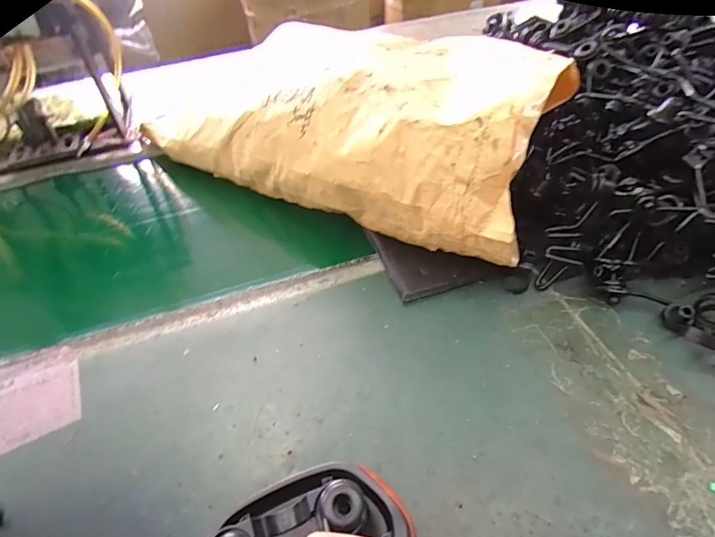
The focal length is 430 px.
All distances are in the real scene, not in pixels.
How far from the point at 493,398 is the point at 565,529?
0.465 feet

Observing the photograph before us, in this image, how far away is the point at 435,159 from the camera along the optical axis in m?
0.531

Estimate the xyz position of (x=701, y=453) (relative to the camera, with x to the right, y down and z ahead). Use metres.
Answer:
(0.357, 0.192, 0.451)

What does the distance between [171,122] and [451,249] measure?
73.3cm

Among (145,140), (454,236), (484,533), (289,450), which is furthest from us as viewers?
(145,140)

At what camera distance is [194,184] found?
993mm

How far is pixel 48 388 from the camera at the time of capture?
57.1cm

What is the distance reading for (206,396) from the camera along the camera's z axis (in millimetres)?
539

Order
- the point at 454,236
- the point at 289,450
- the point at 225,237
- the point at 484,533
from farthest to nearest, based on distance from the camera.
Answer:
the point at 225,237
the point at 454,236
the point at 289,450
the point at 484,533

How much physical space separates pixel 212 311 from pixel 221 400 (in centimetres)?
14.8

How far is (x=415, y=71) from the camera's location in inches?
24.47

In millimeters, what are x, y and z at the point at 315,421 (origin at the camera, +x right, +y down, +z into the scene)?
(-49, 179, 507)

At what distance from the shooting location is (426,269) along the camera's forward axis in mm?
634

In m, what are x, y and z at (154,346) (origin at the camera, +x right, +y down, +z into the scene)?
(-0.282, 0.108, 0.603)

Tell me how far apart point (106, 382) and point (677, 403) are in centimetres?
69.1

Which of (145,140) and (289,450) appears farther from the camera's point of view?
(145,140)

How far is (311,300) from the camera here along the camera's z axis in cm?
63.7

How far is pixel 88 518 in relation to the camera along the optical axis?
17.42 inches

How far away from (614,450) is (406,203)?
36.7cm

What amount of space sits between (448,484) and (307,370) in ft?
0.690

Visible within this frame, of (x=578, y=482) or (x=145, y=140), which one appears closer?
(x=578, y=482)

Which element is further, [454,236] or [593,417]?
[454,236]

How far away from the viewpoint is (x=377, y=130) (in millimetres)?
580
